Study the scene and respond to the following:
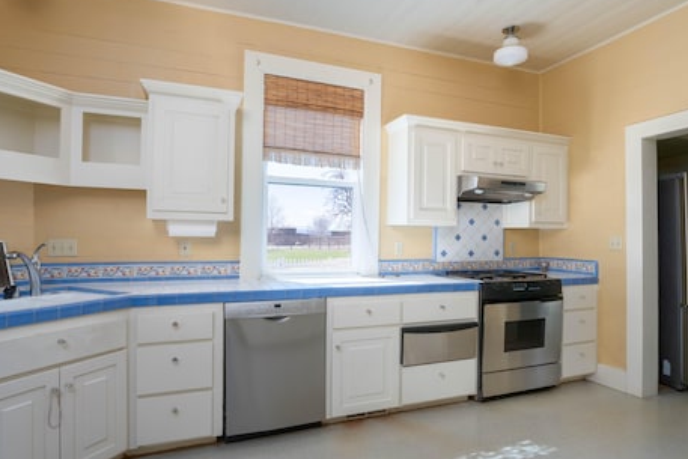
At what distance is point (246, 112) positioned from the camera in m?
3.18

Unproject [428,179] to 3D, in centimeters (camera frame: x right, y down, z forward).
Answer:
(68, -40, 341)

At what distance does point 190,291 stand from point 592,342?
10.8 feet

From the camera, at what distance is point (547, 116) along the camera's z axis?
13.9 ft

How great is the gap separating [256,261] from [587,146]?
3087mm

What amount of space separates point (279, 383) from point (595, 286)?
2.81m

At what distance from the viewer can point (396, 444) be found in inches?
102

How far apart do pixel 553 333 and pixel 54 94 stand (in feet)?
12.7

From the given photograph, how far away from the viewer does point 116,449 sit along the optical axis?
7.61ft

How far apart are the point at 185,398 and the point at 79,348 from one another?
0.66m

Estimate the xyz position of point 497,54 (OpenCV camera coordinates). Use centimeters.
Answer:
(121, -137, 331)

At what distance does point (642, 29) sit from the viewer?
10.9 ft

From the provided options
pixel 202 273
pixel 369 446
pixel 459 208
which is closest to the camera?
pixel 369 446

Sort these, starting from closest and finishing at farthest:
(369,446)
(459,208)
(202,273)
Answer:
(369,446) < (202,273) < (459,208)

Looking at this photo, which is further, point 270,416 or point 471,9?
point 471,9

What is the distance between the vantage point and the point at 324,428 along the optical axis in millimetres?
2806

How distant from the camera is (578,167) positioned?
3894 mm

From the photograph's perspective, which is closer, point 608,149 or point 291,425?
point 291,425

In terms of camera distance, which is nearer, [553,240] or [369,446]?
[369,446]

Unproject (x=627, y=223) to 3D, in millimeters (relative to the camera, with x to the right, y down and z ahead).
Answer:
(2319, -51, 3430)

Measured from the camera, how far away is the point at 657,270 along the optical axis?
3382mm

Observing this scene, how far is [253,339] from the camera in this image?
8.51 ft

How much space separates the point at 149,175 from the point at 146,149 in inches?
6.5
